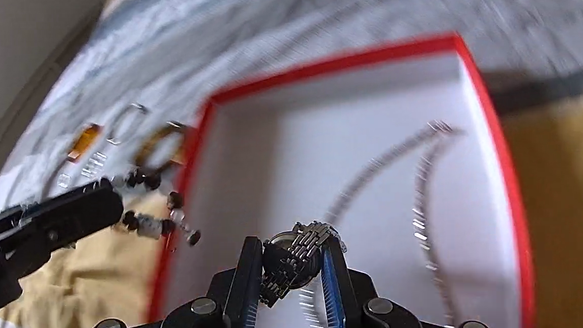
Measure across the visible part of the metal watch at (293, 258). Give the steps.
Physical span ≈ 2.2 cm
Edges: (279, 233), (308, 284)
Apparent span = √((308 - 279)² + (284 - 233)²) = 59 px
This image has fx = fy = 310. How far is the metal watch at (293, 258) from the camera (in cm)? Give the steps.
Distance from the camera = focal length · physical span / apparent span = 310 · 2.2 / 59 = 11.6 cm
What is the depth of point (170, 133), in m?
0.323
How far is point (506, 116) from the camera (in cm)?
16.8
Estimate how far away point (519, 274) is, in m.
0.105
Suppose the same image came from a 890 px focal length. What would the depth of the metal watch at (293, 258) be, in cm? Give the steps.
Distance from the camera = focal length · physical span / apparent span = 890 · 2.2 / 59 = 33.2 cm
